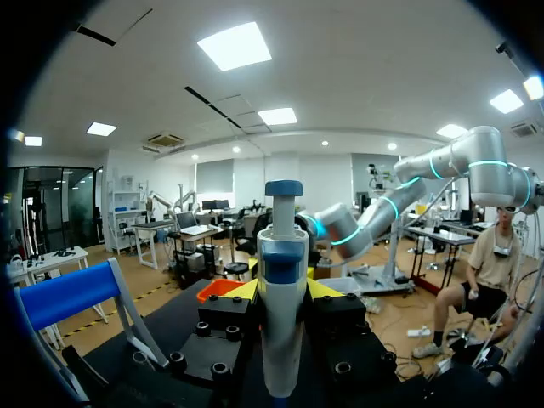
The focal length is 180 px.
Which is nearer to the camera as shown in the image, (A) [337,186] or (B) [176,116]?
(B) [176,116]

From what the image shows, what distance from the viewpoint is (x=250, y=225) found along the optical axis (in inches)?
162.23

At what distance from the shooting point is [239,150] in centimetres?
468.0

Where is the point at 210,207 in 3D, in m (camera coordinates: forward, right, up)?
(5.734, -2.345, 0.159)

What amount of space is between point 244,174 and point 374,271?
4686 mm

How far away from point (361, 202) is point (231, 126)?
381.5 centimetres

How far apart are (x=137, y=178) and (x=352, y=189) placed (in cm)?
616.9

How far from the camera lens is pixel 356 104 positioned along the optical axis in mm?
2304

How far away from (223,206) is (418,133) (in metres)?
5.844

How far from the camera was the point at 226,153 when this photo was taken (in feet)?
16.071

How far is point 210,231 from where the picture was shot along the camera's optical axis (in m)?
2.209

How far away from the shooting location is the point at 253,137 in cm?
376.4

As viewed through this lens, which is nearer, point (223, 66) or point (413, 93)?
point (223, 66)

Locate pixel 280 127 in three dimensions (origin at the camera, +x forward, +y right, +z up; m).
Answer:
(3.456, -0.008, 1.776)

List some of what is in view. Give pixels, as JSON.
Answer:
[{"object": "pipette", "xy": [280, 290]}]

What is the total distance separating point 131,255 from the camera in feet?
9.589

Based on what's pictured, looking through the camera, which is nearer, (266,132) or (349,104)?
(349,104)

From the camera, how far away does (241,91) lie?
202.9cm
